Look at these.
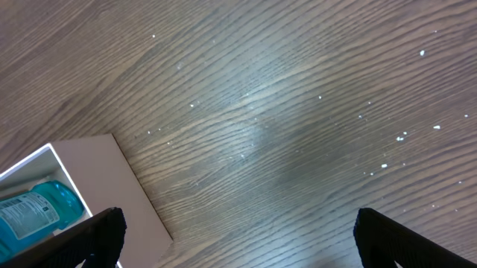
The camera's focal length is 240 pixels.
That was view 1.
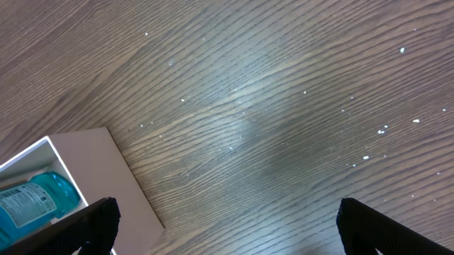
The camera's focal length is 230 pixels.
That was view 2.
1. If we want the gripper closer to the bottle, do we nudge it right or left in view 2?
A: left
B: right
A
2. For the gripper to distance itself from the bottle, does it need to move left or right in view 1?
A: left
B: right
B
